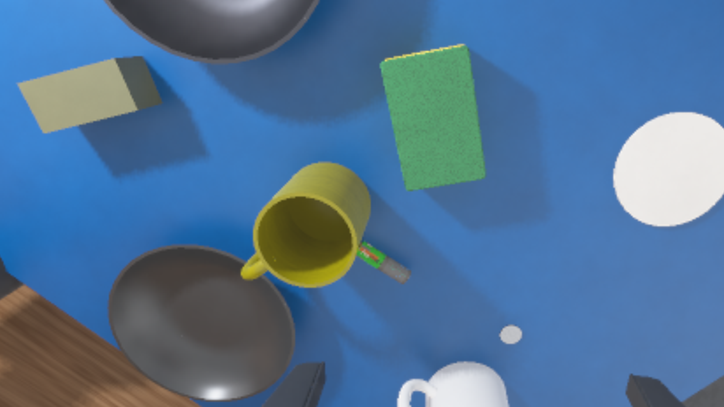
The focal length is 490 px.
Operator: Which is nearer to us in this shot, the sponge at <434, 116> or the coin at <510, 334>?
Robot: The sponge.
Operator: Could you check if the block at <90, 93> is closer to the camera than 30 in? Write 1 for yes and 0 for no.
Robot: 1
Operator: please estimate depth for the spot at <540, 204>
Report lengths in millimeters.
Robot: 396 mm.
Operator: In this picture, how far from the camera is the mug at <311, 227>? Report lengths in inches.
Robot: 16.8 in.
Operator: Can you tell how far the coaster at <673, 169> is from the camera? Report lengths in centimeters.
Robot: 36.6 cm.
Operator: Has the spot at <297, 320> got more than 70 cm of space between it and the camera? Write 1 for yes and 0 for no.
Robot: 0
